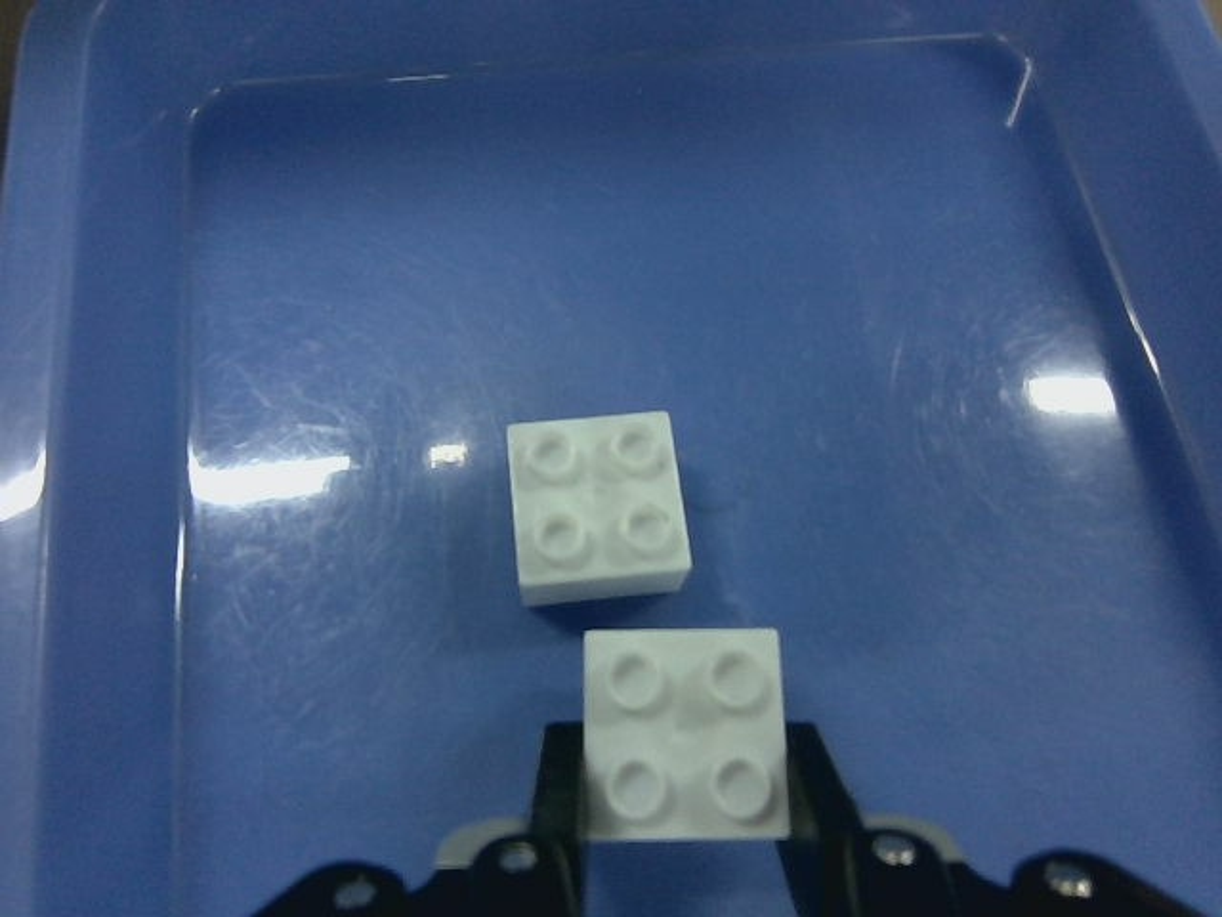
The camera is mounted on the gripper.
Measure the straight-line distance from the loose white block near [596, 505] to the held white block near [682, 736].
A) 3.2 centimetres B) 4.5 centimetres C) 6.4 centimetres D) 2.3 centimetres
B
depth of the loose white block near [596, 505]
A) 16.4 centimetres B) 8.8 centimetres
A
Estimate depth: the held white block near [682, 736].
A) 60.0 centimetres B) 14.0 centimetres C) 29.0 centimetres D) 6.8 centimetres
B
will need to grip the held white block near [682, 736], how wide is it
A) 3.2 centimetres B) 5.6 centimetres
A
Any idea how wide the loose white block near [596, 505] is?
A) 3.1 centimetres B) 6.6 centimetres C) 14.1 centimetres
A
